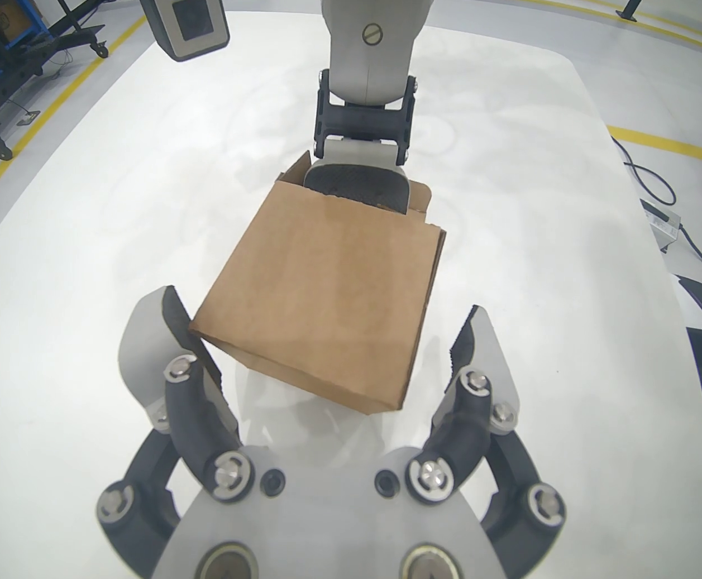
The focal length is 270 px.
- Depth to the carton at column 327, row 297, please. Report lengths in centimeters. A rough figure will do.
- 10 cm from the camera.
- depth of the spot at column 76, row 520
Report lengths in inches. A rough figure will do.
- The camera is 5 in from the spot at column 76, row 520.
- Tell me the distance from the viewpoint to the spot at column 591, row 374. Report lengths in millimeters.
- I'd estimate 182 mm.
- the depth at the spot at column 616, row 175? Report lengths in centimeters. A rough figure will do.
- Looks like 27 cm.
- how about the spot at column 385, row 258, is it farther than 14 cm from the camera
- No
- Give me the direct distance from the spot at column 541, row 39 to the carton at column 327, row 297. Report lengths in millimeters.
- It comes to 2534 mm.
